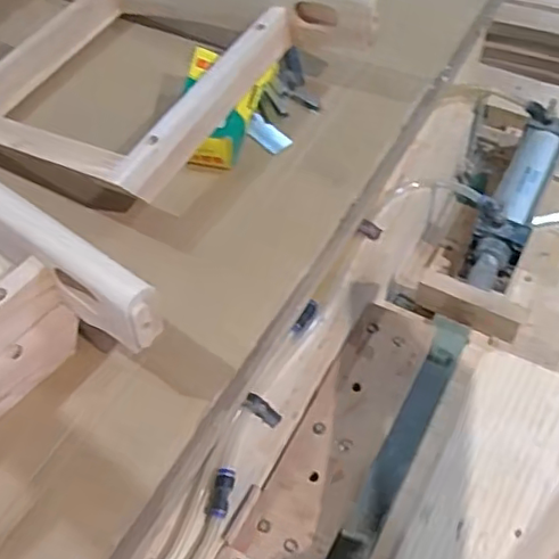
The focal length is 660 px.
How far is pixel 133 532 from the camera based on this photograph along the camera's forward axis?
50.5 centimetres

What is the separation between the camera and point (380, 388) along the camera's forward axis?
66.1 cm

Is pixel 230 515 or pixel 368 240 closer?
pixel 230 515

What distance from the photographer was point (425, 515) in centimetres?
63.7

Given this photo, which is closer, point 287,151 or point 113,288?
point 113,288

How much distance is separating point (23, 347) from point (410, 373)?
0.365m

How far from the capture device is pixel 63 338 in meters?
0.578

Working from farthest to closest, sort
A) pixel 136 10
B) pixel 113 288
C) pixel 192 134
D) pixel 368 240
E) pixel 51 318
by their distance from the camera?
pixel 136 10, pixel 368 240, pixel 192 134, pixel 51 318, pixel 113 288

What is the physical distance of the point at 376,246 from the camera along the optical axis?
0.740 m

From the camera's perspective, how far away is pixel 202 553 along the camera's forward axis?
0.566 meters

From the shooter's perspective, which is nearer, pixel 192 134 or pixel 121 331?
pixel 121 331

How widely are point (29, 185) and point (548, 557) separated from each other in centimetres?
56.8

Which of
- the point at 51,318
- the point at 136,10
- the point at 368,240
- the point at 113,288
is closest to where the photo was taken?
the point at 113,288

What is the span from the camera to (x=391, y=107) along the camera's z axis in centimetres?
74.2

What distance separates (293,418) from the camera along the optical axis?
63.7 centimetres

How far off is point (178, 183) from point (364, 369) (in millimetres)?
275

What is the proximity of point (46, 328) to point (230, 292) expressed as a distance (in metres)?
0.167

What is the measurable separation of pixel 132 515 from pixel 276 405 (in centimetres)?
18.0

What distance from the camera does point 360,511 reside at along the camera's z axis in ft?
2.068

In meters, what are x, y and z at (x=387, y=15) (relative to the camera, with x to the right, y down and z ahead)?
(0.138, -0.337, 0.835)

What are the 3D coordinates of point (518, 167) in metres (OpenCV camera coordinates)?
(0.293, -0.137, 0.805)

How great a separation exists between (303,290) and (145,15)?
479 mm

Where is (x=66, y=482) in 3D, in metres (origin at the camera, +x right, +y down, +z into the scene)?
(-0.167, 0.159, 0.525)
